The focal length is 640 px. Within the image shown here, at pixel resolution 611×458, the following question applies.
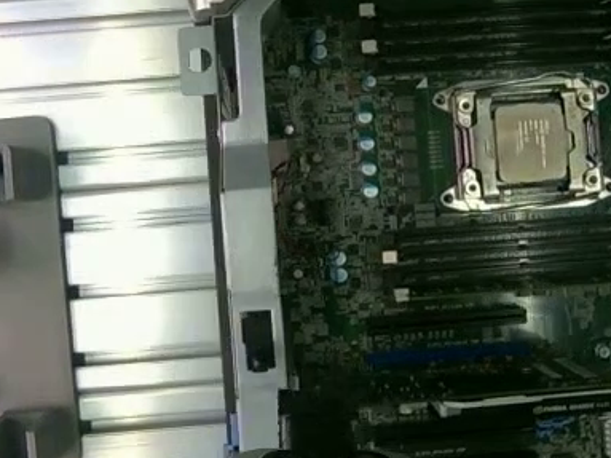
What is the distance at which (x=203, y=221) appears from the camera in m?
0.373

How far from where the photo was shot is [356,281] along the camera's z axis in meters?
0.361

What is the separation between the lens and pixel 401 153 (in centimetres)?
35.3

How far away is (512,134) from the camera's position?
0.356 m

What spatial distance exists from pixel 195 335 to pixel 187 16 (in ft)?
0.620

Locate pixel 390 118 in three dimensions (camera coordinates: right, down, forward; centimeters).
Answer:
(4.8, -6.3, 35.8)

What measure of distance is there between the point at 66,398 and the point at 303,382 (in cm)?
13.8

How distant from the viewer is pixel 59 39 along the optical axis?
361mm

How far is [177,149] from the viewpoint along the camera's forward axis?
36.9cm

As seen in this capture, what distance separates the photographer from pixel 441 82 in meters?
0.359

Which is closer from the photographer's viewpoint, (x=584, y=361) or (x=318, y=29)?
(x=318, y=29)

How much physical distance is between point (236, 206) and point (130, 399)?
0.217 metres

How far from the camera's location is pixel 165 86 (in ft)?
1.202

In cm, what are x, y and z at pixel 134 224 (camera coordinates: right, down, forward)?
(-10.1, -0.3, 37.0)

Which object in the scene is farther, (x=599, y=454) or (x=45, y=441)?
(x=599, y=454)

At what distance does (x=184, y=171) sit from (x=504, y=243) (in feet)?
0.620

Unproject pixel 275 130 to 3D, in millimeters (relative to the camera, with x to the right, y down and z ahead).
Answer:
(-17, -56, 352)

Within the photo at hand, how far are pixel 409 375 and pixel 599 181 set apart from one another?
156 millimetres

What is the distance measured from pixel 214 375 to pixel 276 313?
18.5 cm

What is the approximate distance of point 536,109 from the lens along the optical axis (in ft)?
1.167
